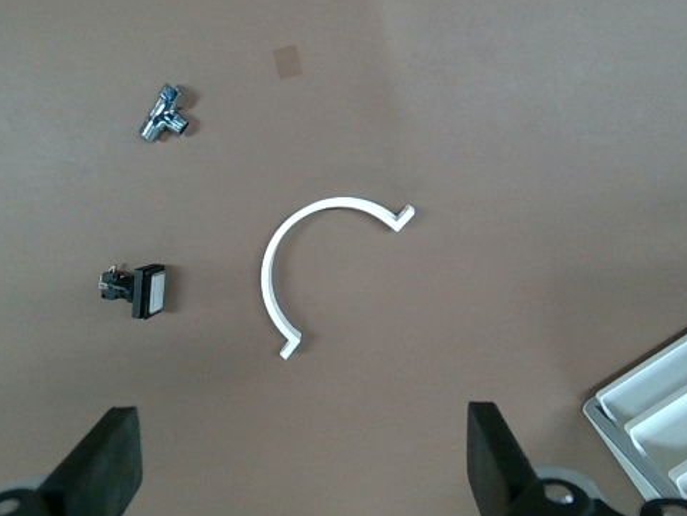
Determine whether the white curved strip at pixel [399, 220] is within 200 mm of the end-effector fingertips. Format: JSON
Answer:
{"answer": false}
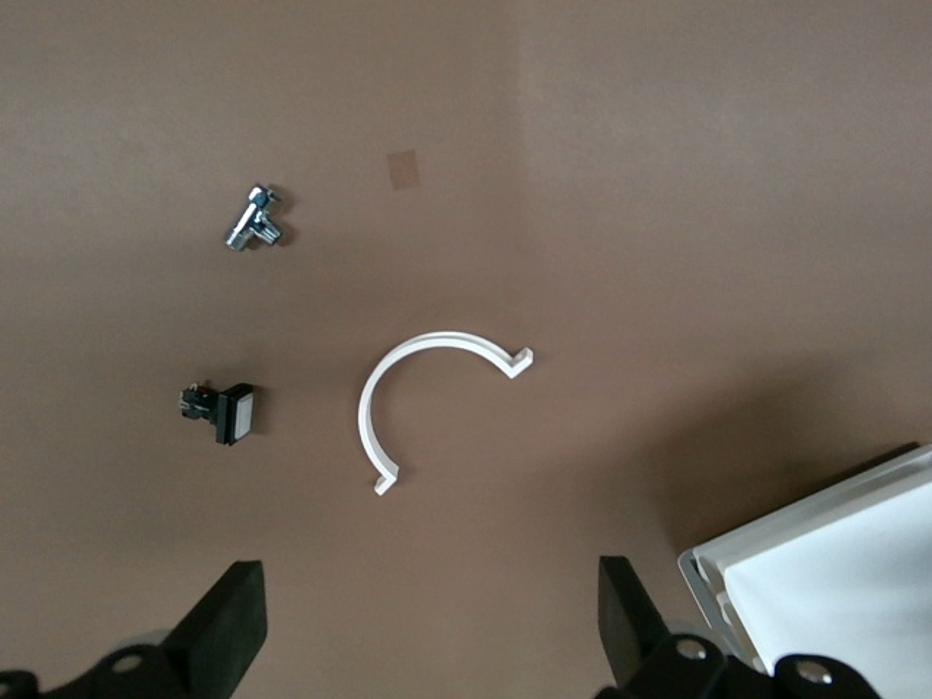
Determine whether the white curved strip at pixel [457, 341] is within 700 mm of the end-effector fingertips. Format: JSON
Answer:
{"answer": true}
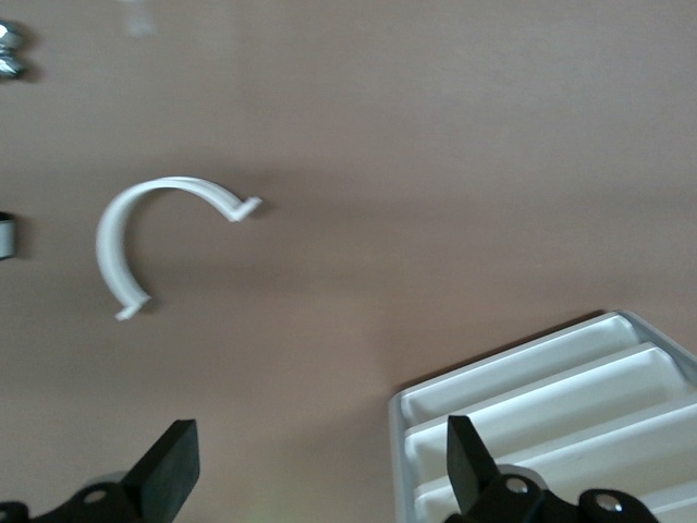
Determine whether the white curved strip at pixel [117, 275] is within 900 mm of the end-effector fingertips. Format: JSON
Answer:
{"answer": true}
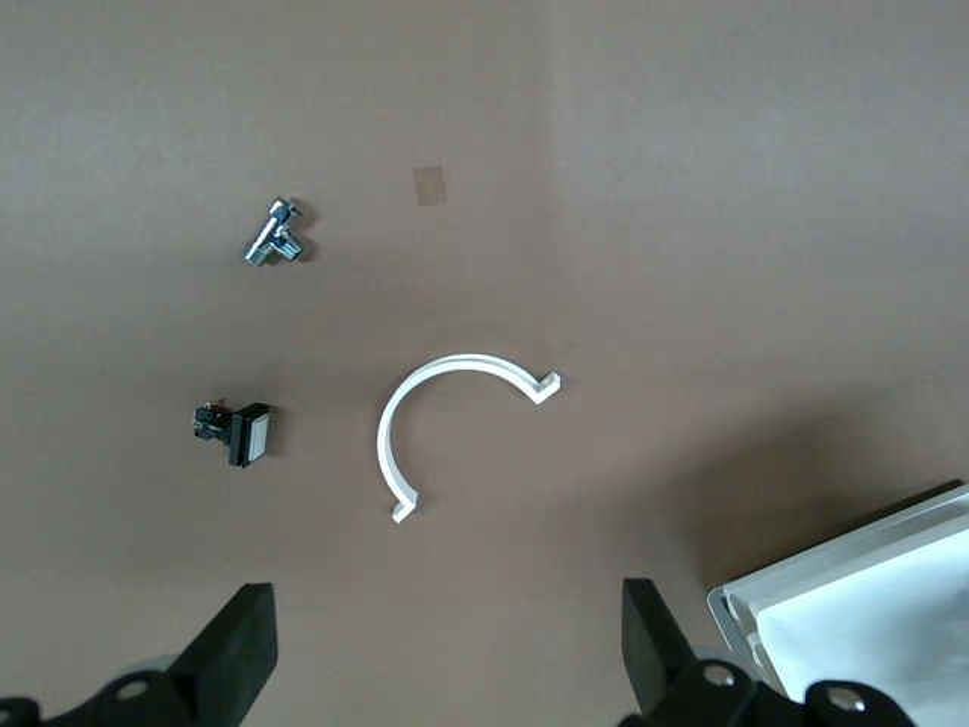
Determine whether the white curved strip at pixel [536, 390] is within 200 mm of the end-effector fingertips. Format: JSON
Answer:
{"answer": false}
